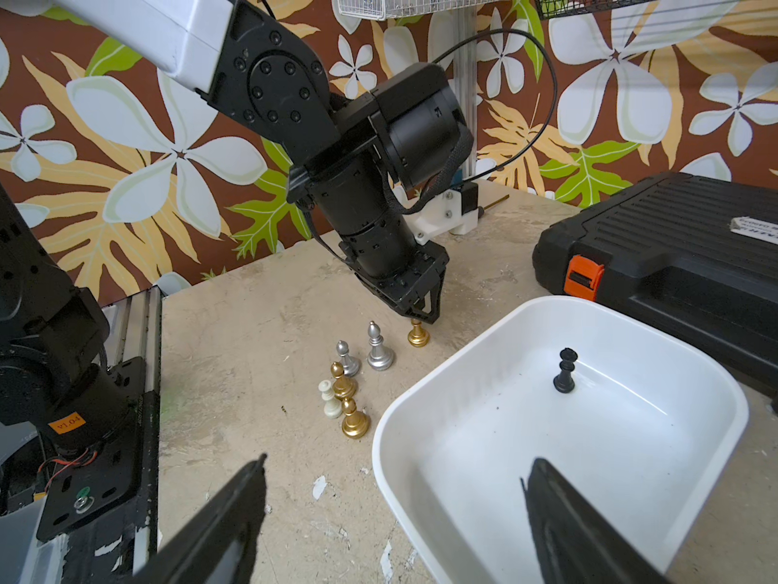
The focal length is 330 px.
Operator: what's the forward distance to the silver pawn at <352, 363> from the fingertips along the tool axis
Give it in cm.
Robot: 23.5 cm.
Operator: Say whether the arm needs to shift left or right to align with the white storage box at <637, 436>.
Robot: Right.
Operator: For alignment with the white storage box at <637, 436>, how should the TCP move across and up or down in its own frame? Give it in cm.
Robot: Right: 19.8 cm, down: 13.2 cm.
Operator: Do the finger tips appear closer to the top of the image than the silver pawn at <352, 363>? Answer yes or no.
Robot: No.
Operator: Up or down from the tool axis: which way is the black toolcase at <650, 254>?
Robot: Down.
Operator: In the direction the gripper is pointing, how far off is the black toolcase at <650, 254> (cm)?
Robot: 25.0 cm.
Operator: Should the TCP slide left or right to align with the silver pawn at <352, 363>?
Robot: Left.
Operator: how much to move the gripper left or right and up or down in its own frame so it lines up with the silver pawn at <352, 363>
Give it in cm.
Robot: Left: 4.9 cm, down: 14.7 cm.
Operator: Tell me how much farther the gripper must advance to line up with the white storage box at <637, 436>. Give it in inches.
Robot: 5.1 in.
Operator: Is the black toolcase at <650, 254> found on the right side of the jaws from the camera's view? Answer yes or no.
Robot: Yes.
